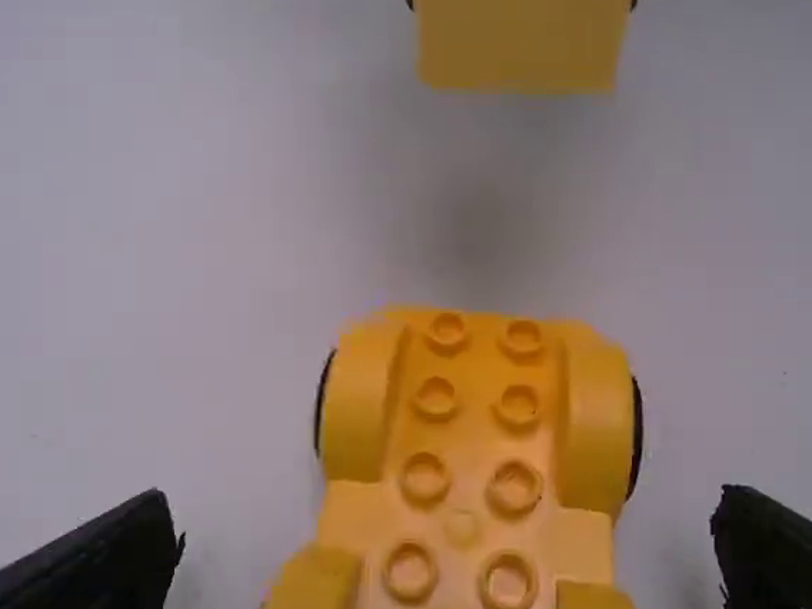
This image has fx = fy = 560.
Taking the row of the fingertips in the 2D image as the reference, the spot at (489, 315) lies above it.
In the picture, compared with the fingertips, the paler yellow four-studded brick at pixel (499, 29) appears higher.
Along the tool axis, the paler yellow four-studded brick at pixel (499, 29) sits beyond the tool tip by 30 millimetres.
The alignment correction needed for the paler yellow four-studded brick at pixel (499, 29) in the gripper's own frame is 8 millimetres to the right and 75 millimetres up.
